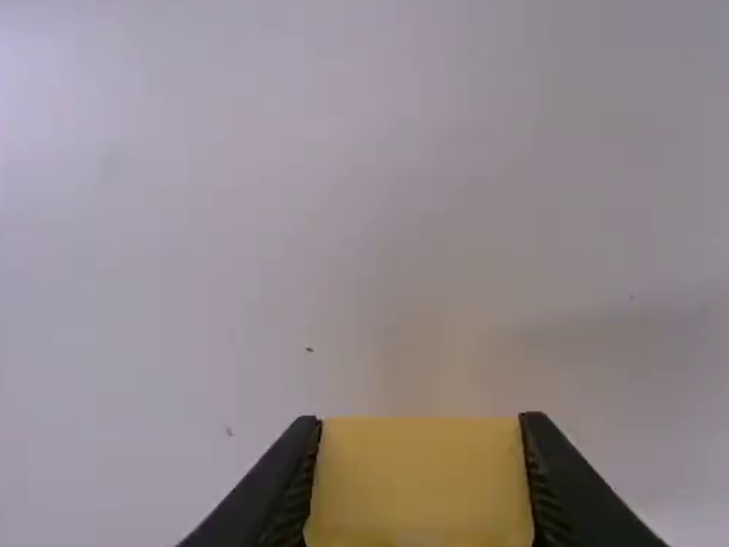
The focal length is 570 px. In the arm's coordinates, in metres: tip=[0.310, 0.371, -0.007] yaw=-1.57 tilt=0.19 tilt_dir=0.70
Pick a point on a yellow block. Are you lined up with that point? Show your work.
Yellow block: at (420, 477)
Where the gripper would land: (425, 446)
Error right in the picture ≈ 0.001 m
Error up in the picture ≈ 0.005 m, ignoring height (the point only appears below the landing spot because of the viewpoint)
Picture right, in the arm's axes = (cos(yaw), sin(yaw)) = (cos(-1.57), sin(-1.57)) = (0.001, -1.000)
Picture up, in the arm's axes = (-sin(yaw), cos(yaw)) = (1.000, 0.001)
Move = error right × picture right + error up × picture up = 0.001 × (0.001, -1.000) + 0.005 × (1.000, 0.001) = (0.005, -0.001) m
New position = tip + move = (0.310, 0.371) + (0.005, -0.001) = (0.315, 0.370) m
Distance to move = √(0.005² + (-0.001)²) = 0.005 m
Lined up (within 0.02 m)? 0.005 < 0.02, so yes
